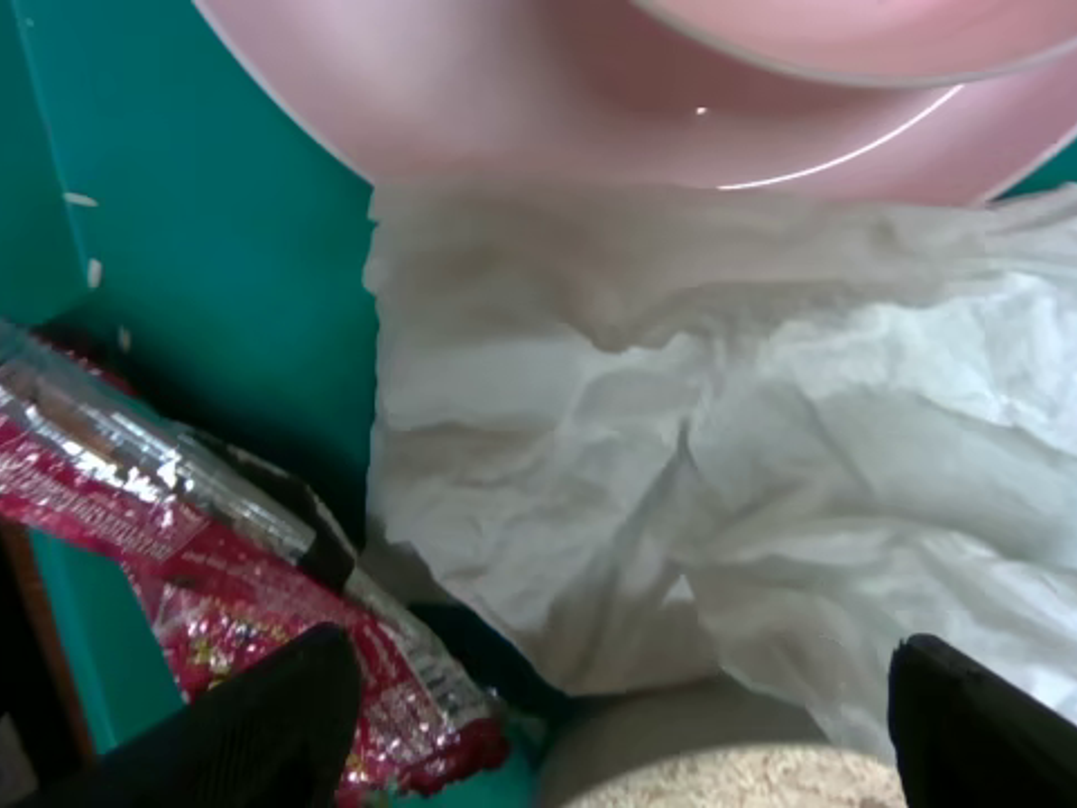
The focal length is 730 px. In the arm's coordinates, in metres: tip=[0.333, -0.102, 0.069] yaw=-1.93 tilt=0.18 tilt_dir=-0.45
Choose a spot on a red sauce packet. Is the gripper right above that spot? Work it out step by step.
Red sauce packet: at (111, 528)
Where the gripper would land: (620, 514)
Error right in the image ≈ -0.094 m
Error up in the image ≈ 0.000 m
Image right, in the arm's axes = (cos(yaw), sin(yaw)) = (cos(-1.93), sin(-1.93)) = (-0.352, -0.936)
Image up, in the arm's axes = (-sin(yaw), cos(yaw)) = (0.936, -0.352)
Move = error right × image right + error up × image up = -0.094 × (-0.352, -0.936) + 0.000 × (0.936, -0.352) = (0.033, 0.088) m
Target = tip + move = (0.333, -0.102) + (0.033, 0.088) = (0.366, -0.014) m
Distance to move = √(0.033² + 0.088²) = 0.094 m
Lined up (within 0.02 m)? 0.094 ≥ 0.02, so no
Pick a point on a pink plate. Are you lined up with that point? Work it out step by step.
Pink plate: at (692, 113)
Where the gripper would land: (620, 514)
Error right in the image ≈ 0.014 m
Error up in the image ≈ 0.075 m
Image right, in the arm's axes = (cos(yaw), sin(yaw)) = (cos(-1.93), sin(-1.93)) = (-0.352, -0.936)
Image up, in the arm's axes = (-sin(yaw), cos(yaw)) = (0.936, -0.352)
Move = error right × image right + error up × image up = 0.014 × (-0.352, -0.936) + 0.075 × (0.936, -0.352) = (0.065, -0.040) m
Target = tip + move = (0.333, -0.102) + (0.065, -0.040) = (0.398, -0.142) m
Distance to move = √(0.065² + (-0.040)²) = 0.076 m
Lined up (within 0.02 m)? 0.076 ≥ 0.02, so no
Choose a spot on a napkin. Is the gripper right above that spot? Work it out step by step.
Napkin: at (808, 494)
Where the gripper would land: (620, 514)
Error right in the image ≈ 0.035 m
Error up in the image ≈ 0.006 m
Image right, in the arm's axes = (cos(yaw), sin(yaw)) = (cos(-1.93), sin(-1.93)) = (-0.352, -0.936)
Image up, in the arm's axes = (-sin(yaw), cos(yaw)) = (0.936, -0.352)
Move = error right × image right + error up × image up = 0.035 × (-0.352, -0.936) + 0.006 × (0.936, -0.352) = (-0.007, -0.035) m
Target = tip + move = (0.333, -0.102) + (-0.007, -0.035) = (0.326, -0.137) m
Distance to move = √((-0.007)² + (-0.035)²) = 0.036 m
Lined up (within 0.02 m)? 0.036 ≥ 0.02, so no
